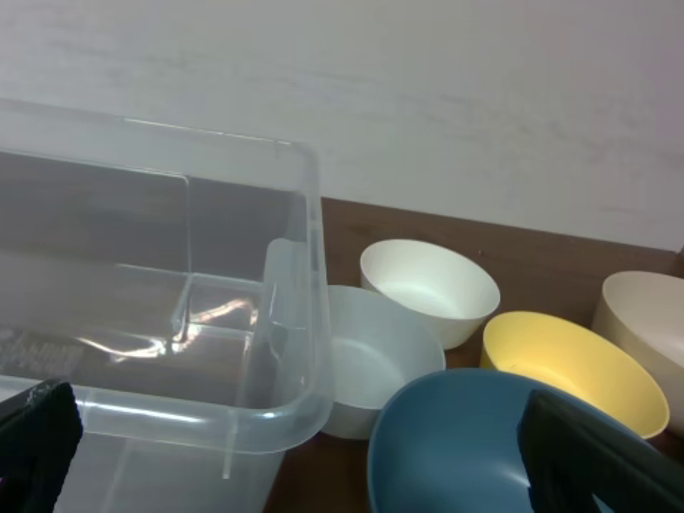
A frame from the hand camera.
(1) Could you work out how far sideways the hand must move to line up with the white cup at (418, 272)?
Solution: 12.1 centimeters to the right
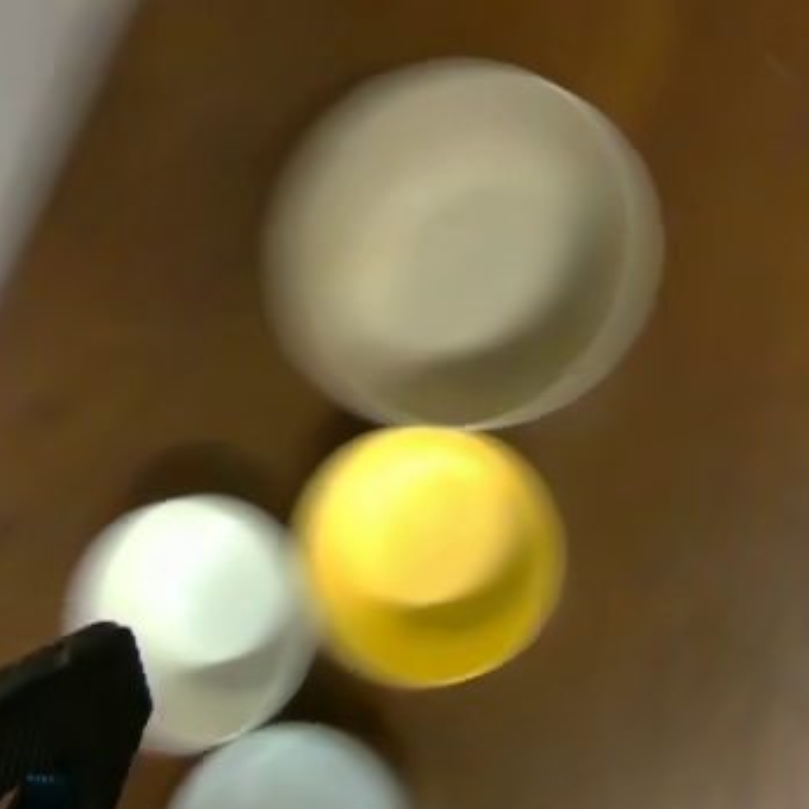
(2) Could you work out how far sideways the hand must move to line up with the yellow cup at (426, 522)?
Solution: 3.7 centimeters to the left
